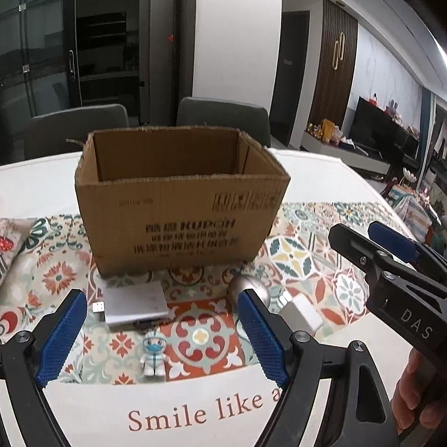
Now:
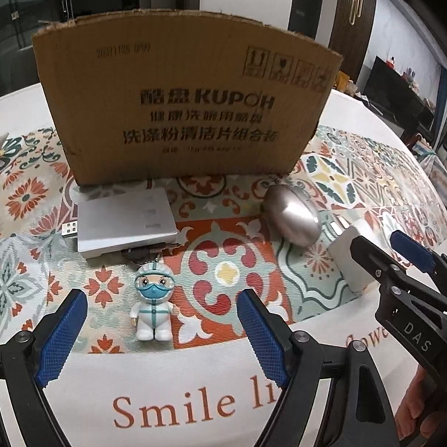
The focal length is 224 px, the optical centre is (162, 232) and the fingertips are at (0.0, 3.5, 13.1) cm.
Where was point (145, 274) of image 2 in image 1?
[149, 338]
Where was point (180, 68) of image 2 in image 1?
[171, 212]
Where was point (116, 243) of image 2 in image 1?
[129, 318]
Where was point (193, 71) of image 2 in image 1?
[179, 212]
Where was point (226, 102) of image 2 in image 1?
[201, 227]
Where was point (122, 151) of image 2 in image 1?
[132, 256]
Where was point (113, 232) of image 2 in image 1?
[127, 311]
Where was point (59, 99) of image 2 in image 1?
[93, 227]
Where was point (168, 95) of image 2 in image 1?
[163, 226]
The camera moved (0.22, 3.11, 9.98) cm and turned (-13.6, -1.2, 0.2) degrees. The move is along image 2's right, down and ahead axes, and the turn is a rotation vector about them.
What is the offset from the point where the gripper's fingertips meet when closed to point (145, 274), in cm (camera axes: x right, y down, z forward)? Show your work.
Same point in image 1: (149, 338)
Lens distortion: too large to triangulate
Depth: about 13.4 cm
Right of the camera = (x - centre x) * depth / focal length = (145 - 162) * 13.4 / 224 = -1.0 cm
Down from the camera = (y - centre y) * depth / focal length = (274 - 232) * 13.4 / 224 = 2.5 cm
Offset = (right, down, depth) - fingertips = (-1.0, 2.5, 13.4) - (0.0, 3.5, 13.1) = (-1.0, -1.0, 0.3) cm
If I closed now, would that point be between the fingertips? maybe
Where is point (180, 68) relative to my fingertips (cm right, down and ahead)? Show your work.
Same point in image 1: (171, 212)
Lens distortion: too large to triangulate
Depth: about 11.3 cm
Right of the camera: about 1.2 cm
Down from the camera: about -10.4 cm
Offset = (right, down, depth) - fingertips = (1.2, -10.4, 11.3) - (0.0, 3.5, 13.1) = (1.2, -13.9, -1.8) cm
If I closed now, would that point be between the fingertips? no
